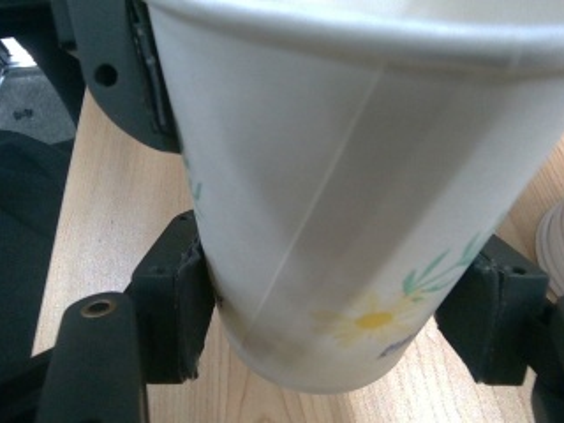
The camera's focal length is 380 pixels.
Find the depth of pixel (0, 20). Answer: approx. 33.8 centimetres
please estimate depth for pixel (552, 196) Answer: approx. 19.6 centimetres
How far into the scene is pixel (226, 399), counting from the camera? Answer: approx. 15.5 centimetres
